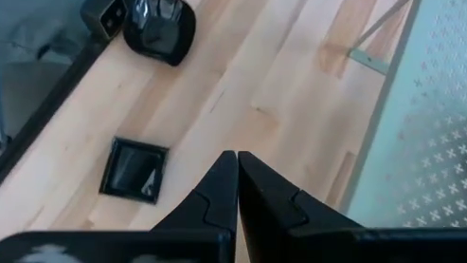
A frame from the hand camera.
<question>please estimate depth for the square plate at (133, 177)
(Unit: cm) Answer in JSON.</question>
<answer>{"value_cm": 32.9}</answer>
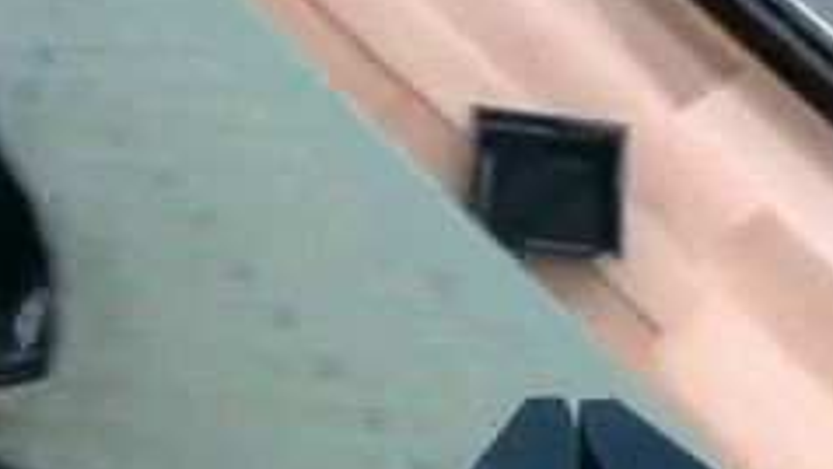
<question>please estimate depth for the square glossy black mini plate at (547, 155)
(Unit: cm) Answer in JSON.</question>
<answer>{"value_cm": 45.4}</answer>
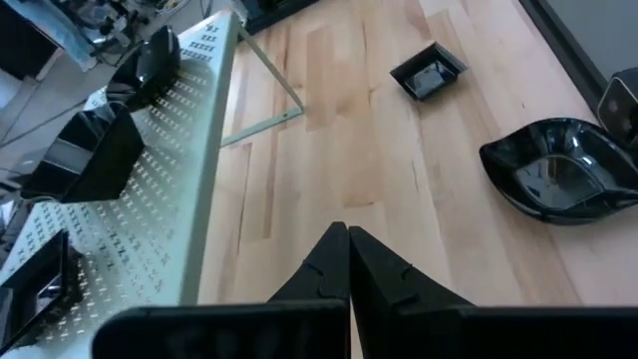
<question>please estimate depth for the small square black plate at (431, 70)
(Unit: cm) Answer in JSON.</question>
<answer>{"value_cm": 35.8}</answer>
